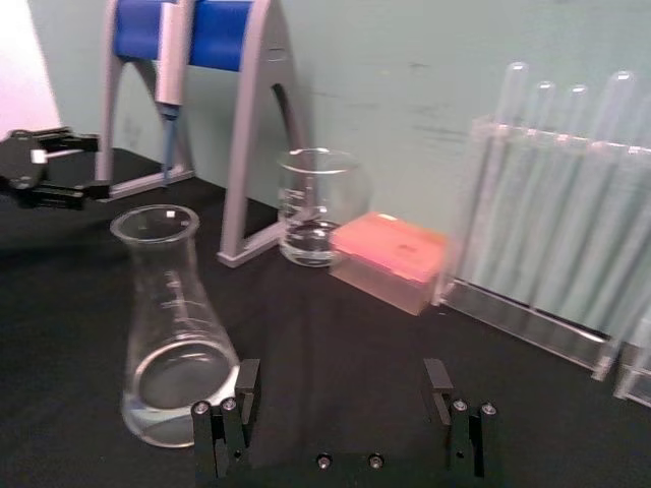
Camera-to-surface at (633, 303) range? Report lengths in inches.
about 13.9 in

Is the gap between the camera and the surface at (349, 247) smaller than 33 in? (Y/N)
Y

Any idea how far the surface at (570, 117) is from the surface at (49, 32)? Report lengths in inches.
about 40.6 in

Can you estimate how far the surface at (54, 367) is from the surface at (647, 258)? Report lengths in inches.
about 19.8 in

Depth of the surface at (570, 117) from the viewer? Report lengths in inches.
about 13.3 in

